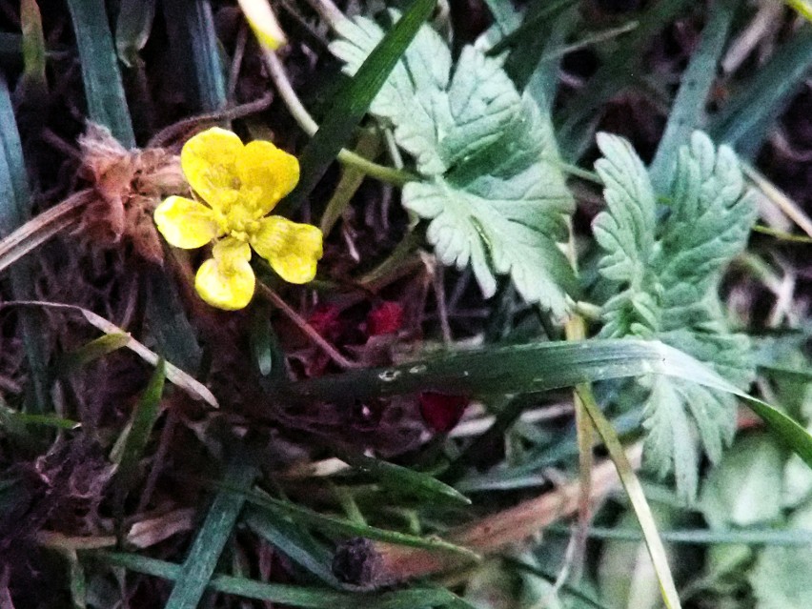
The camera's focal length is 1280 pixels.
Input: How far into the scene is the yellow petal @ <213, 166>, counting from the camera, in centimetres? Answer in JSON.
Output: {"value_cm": 14.0}
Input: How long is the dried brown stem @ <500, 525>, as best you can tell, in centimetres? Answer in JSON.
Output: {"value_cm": 3.5}
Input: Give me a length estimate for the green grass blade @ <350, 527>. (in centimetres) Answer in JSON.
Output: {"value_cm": 3.0}
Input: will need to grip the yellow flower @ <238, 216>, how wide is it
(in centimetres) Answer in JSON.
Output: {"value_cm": 1.9}
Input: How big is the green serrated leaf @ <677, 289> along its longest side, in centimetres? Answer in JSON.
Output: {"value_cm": 4.1}
